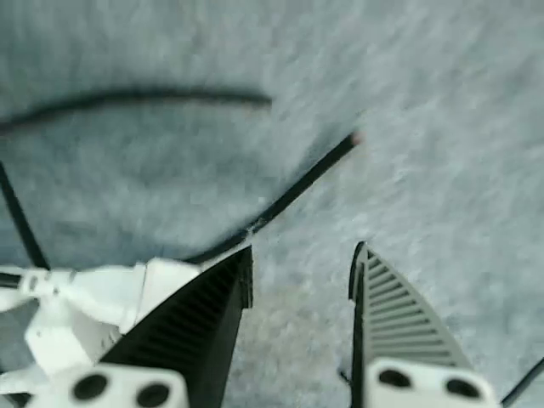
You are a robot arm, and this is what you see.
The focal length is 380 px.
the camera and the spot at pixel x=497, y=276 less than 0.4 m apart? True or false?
True.
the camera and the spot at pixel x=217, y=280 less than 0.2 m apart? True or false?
True.
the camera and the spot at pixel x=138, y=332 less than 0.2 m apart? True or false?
True.
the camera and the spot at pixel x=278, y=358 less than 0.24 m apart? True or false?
True.
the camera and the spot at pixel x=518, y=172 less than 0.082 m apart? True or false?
False.
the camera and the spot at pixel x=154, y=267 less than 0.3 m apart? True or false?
True.
